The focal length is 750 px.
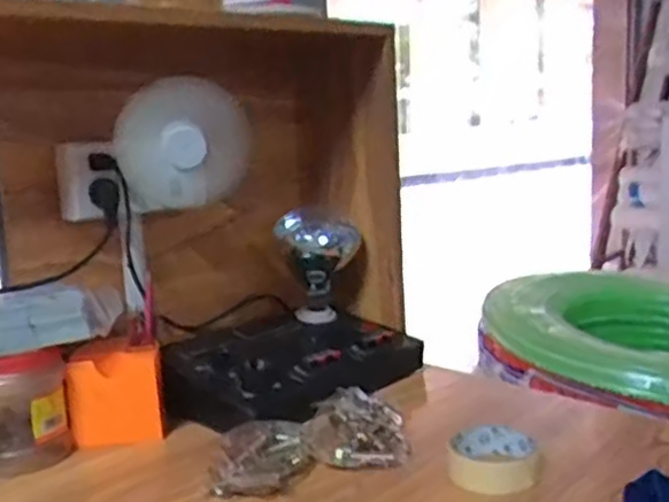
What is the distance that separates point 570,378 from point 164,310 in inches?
21.74

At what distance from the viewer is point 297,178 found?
1.14 meters

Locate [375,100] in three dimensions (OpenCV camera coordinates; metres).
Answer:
(0.056, -0.208, 1.045)

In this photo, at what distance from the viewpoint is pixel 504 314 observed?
46.16 inches

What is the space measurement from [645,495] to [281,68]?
755mm

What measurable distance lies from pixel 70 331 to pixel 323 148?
48.5cm

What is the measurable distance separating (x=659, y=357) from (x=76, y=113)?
0.79 metres

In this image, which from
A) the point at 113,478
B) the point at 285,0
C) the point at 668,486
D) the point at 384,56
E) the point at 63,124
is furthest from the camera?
the point at 384,56

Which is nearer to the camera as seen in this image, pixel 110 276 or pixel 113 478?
pixel 113 478

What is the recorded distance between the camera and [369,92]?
1.05 m

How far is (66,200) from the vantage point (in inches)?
33.24

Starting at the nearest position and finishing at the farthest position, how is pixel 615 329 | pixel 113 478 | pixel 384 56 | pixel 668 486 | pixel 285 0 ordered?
1. pixel 668 486
2. pixel 113 478
3. pixel 285 0
4. pixel 384 56
5. pixel 615 329

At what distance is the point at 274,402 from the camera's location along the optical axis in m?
0.84

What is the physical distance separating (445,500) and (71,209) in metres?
0.50

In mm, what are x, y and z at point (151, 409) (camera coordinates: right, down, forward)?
(-200, 173, 812)

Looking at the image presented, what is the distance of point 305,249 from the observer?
1.02 meters

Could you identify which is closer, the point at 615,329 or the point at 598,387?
the point at 598,387

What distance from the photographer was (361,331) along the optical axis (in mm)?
1064

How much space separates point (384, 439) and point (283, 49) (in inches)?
23.74

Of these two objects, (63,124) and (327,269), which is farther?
(327,269)

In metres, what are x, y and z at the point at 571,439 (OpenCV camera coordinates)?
(0.254, 0.202, 0.808)

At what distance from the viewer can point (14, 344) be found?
0.73 m

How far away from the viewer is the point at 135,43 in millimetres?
860
